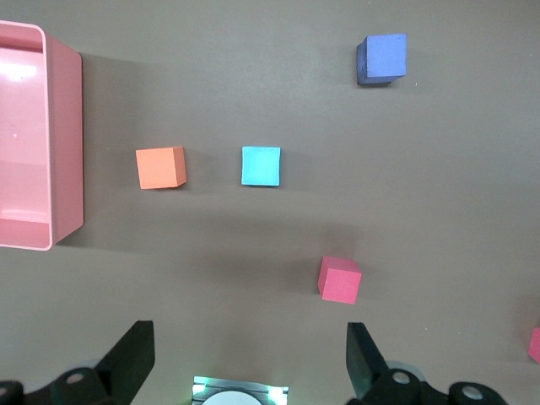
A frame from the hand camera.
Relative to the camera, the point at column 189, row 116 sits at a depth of 22.1in.
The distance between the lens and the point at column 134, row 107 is 21.9in.
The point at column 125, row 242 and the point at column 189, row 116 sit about 10.3in from each other.
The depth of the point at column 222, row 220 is 23.5in.
